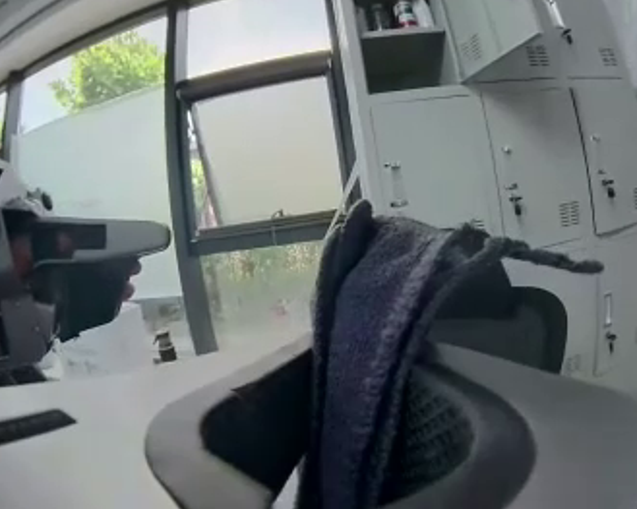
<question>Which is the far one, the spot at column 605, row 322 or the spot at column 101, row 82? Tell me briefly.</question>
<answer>The spot at column 101, row 82 is further away.</answer>
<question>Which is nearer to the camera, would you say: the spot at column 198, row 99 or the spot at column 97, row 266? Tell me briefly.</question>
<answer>I'd say the spot at column 97, row 266.</answer>
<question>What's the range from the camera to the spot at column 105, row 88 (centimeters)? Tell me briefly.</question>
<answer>I'd say 153 cm.</answer>
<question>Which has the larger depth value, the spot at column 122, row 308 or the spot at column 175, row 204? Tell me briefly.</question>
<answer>The spot at column 175, row 204 sits farther back.</answer>
